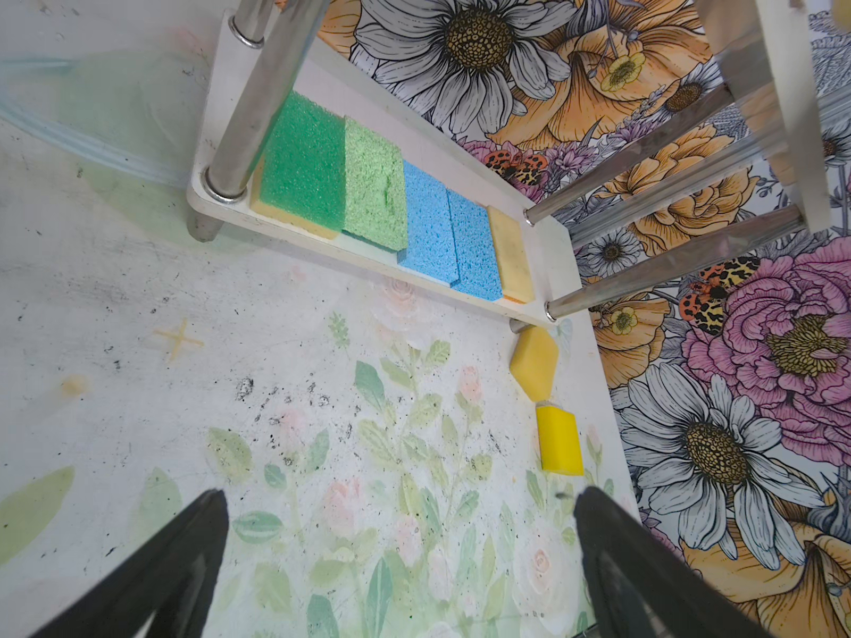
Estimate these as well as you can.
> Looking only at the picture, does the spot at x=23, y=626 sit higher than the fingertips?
no
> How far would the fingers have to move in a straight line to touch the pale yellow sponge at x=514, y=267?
16.2 in
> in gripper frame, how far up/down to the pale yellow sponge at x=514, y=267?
down by 3.0 in
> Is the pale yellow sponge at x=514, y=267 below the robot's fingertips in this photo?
no
